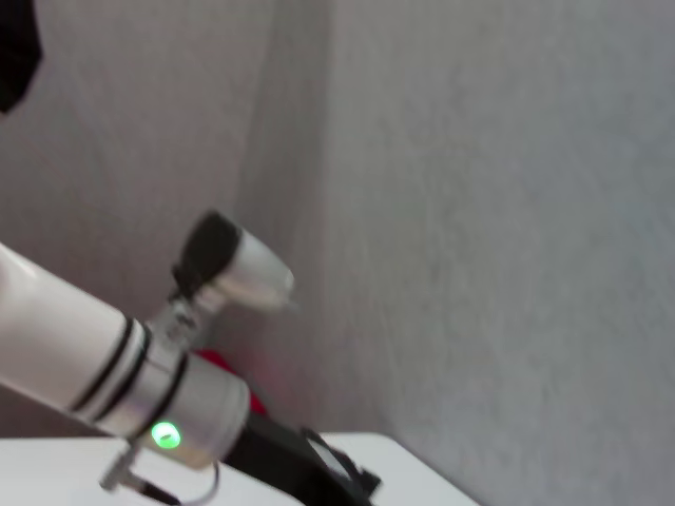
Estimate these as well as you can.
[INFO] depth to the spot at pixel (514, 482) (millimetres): 729
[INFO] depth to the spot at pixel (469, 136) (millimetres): 886
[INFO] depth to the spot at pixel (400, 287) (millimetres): 996
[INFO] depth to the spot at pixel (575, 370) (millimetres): 665
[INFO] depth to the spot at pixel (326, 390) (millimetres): 1176
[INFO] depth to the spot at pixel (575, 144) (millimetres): 709
